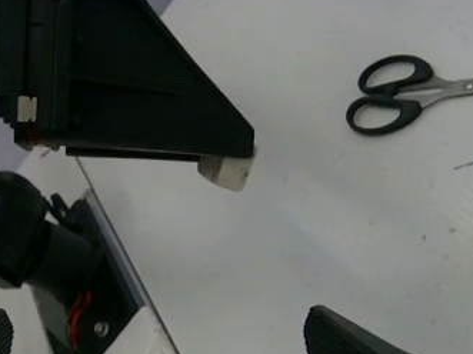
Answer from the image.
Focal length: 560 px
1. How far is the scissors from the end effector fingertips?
roughly 0.291 m
